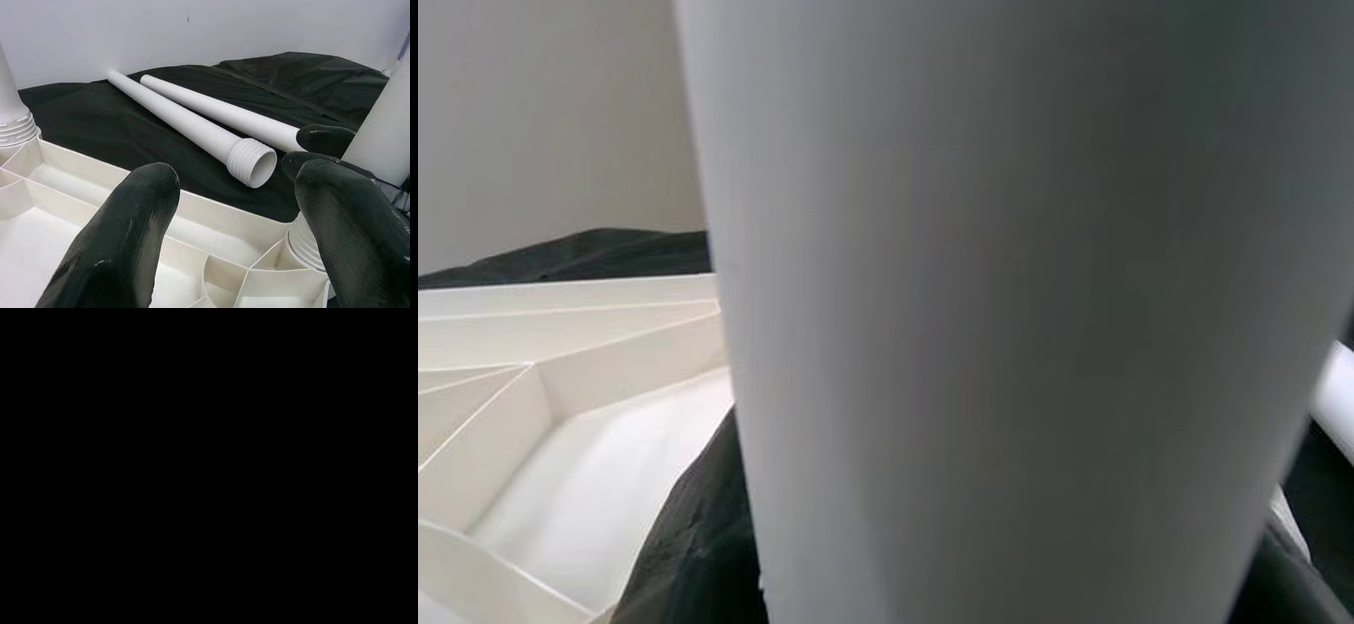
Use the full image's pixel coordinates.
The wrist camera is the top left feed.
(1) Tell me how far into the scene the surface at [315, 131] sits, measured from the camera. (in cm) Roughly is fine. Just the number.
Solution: 25
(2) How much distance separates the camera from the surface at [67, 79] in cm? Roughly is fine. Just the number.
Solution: 54
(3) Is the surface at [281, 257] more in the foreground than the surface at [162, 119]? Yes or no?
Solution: yes
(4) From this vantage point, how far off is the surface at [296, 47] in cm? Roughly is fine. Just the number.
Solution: 82
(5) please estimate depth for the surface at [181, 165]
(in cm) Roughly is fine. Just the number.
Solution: 43
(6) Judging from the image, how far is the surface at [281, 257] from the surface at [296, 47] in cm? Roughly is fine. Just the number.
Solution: 72
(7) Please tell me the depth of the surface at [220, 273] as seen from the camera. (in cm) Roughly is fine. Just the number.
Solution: 24
